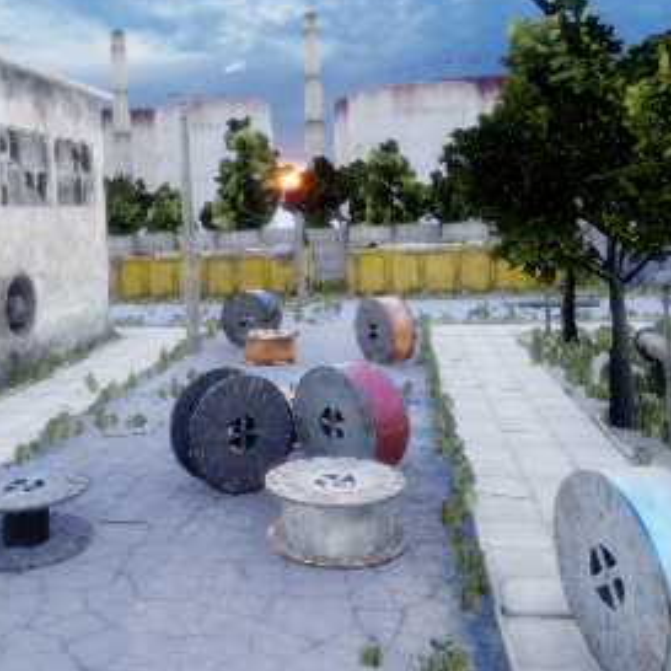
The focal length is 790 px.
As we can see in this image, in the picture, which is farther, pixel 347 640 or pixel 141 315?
pixel 141 315

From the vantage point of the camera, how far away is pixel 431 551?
12.3 meters

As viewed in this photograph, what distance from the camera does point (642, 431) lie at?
17916mm

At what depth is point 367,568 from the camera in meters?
11.7

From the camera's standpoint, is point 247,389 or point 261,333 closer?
point 247,389

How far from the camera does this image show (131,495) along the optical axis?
1432cm

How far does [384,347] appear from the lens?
25202 mm

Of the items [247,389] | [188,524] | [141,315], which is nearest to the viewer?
[188,524]

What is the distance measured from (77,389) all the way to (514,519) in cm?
1361

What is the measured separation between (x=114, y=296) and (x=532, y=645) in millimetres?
39356

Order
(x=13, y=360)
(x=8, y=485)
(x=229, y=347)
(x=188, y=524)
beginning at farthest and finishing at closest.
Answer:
(x=229, y=347)
(x=13, y=360)
(x=188, y=524)
(x=8, y=485)

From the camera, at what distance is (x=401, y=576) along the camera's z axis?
11512 millimetres

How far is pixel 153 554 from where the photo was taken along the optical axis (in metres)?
12.0

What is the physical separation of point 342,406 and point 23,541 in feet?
19.1

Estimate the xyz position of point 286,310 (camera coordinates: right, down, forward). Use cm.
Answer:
(-264, -138, 3933)

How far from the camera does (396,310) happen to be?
25.1 m

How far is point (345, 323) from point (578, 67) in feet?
89.7

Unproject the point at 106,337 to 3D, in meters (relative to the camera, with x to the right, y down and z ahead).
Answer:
(-9.32, 0.06, 31.14)

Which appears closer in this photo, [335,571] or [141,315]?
[335,571]

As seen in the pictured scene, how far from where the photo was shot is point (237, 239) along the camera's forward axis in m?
52.0

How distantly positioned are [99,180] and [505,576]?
2392cm

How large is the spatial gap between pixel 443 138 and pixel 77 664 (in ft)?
247

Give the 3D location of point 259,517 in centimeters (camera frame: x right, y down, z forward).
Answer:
(-135, 286, 1343)
